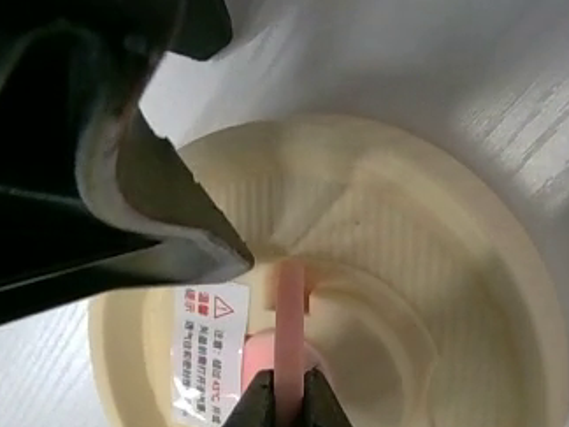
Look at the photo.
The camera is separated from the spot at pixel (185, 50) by 17 centimetres.
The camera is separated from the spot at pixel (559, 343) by 14 centimetres.
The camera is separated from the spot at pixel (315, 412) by 11 centimetres.
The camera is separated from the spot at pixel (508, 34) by 14 centimetres.
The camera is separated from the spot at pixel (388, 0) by 15 centimetres.
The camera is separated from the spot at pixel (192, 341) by 16 centimetres.
